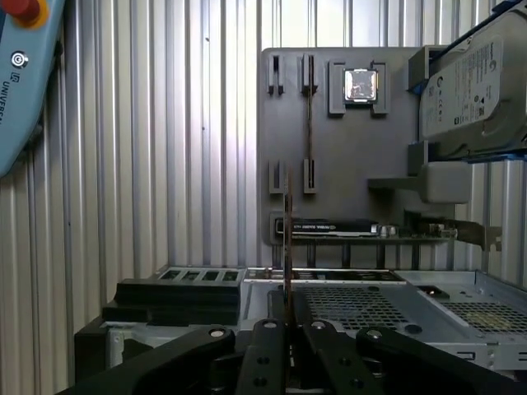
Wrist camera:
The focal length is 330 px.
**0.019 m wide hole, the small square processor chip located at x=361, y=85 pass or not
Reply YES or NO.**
NO

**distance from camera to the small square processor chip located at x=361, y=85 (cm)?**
33.8 cm

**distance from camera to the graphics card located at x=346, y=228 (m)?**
0.285 m

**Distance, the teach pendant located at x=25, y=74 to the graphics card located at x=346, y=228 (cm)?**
34.6 cm

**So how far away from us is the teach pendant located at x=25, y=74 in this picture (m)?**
0.320 m

